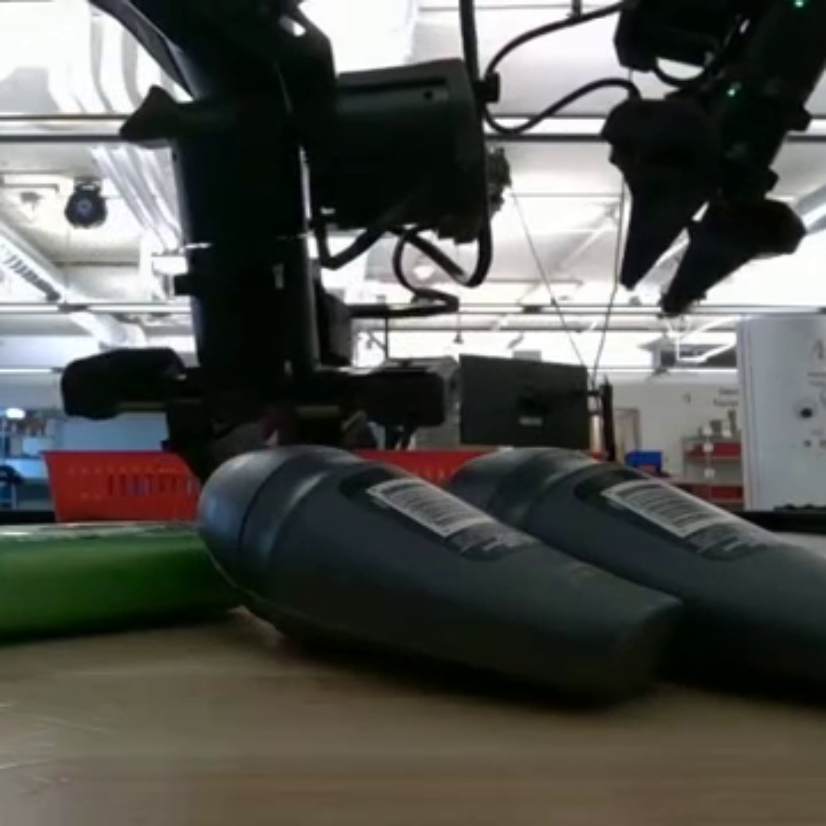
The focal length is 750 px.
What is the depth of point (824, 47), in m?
0.466
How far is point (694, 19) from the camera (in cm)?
49.4
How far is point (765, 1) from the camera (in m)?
0.477
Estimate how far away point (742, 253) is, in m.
0.515
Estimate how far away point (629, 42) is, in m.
0.530
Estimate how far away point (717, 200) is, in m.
0.513
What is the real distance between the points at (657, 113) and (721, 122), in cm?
7.0
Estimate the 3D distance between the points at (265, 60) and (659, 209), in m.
0.289
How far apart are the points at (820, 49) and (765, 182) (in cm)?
8.1
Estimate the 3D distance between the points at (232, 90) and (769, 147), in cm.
35.5
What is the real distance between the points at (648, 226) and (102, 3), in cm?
35.3
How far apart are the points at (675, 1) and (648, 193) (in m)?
0.133
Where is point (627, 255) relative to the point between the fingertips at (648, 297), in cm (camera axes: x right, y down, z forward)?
-2.4, -2.4, -2.3
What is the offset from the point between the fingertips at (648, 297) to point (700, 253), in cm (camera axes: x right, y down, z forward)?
4.3, -3.3, 1.3
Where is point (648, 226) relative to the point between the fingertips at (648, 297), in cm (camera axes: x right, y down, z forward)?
-1.6, -4.1, -3.5
